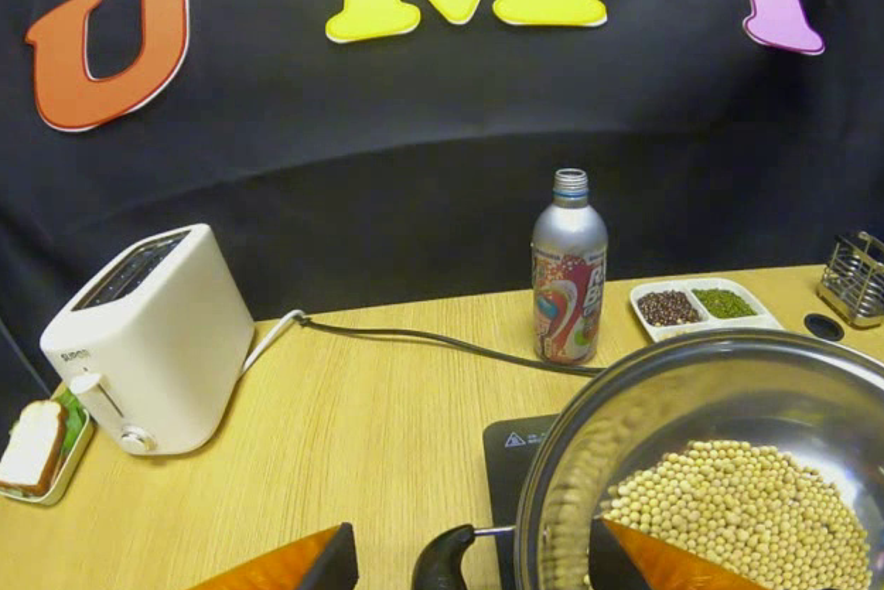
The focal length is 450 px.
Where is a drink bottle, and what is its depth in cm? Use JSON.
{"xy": [569, 269], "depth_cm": 32.8}
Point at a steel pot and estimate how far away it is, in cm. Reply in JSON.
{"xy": [755, 518], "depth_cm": 19.0}
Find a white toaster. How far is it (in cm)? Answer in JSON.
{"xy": [152, 340], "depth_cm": 27.9}
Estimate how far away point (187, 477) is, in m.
0.312
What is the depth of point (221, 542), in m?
0.265
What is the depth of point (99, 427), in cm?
35.1
